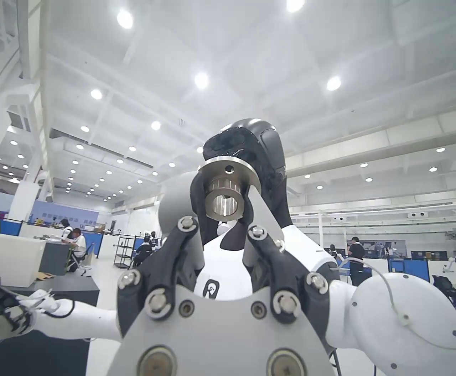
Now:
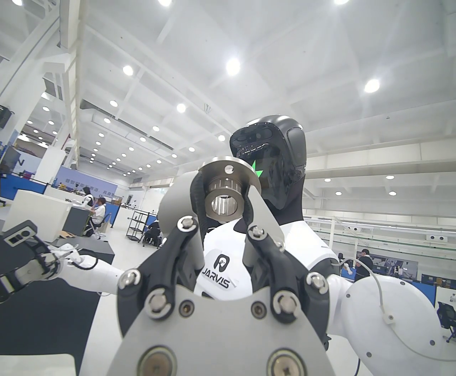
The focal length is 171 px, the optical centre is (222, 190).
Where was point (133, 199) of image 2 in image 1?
[117, 224]
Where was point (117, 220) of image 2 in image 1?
[102, 249]
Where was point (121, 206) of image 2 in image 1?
[104, 234]
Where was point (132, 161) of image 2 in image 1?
[111, 185]
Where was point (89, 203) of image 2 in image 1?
[69, 236]
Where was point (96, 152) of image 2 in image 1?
[71, 180]
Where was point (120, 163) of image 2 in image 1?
[99, 188]
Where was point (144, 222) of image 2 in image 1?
[131, 247]
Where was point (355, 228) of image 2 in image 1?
[340, 218]
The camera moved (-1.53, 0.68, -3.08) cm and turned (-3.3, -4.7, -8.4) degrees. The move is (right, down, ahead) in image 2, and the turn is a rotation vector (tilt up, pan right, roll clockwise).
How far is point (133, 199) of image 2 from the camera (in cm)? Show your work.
In image 1: (117, 224)
Lens distortion: small
Corrected for the turn = (117, 224) rotated by (3.3, 4.7, 8.4) degrees = (133, 199)
Shift in x = 133 - 133 = 0 px, too small to triangulate
Depth: about 656.8 cm
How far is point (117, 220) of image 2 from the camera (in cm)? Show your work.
In image 1: (102, 249)
Lens distortion: small
Corrected for the turn = (102, 249) rotated by (3.3, 4.7, 8.4) degrees = (117, 220)
Shift in x = 117 - 117 = 0 px, too small to triangulate
Depth: about 582.0 cm
